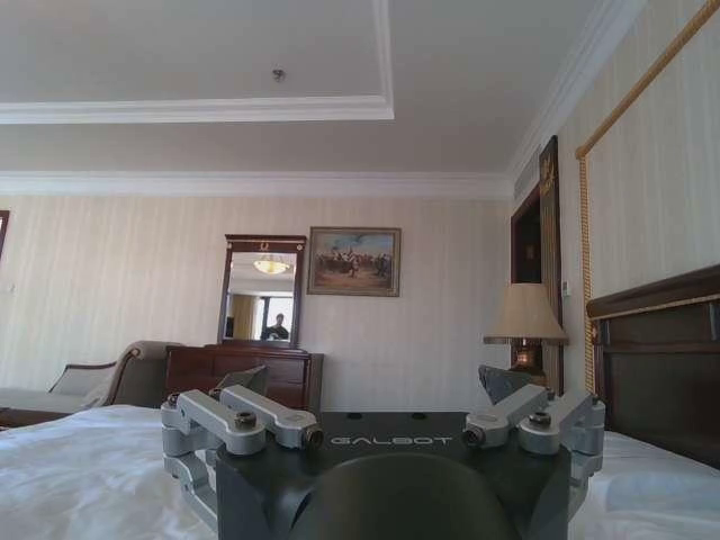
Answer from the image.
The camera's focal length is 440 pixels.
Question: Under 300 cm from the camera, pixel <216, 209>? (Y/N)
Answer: N.

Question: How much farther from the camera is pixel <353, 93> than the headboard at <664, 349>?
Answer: 157 cm.

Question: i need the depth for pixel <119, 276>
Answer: 404 cm.

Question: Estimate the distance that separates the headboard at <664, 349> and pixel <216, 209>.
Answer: 359 cm.

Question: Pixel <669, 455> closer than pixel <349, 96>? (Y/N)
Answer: Y.

